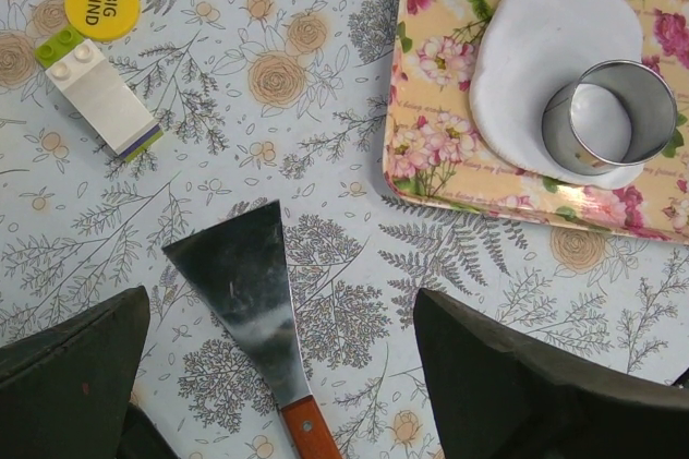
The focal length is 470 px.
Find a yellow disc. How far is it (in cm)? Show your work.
Pixel: (110, 22)
Edges: (65, 9), (140, 9)
Size in the image = 140 - 65 = 75 px
Real size ≈ 5.0 cm
Distance from the camera = focal length · real size / size in the image = 470 · 5.0 / 75 = 31.3 cm
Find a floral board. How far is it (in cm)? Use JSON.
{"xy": [678, 205], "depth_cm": 32.7}
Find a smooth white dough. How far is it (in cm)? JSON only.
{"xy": [563, 25], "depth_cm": 32.4}
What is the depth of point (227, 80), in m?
0.32
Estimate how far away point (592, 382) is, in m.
0.07
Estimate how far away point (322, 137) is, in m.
0.32
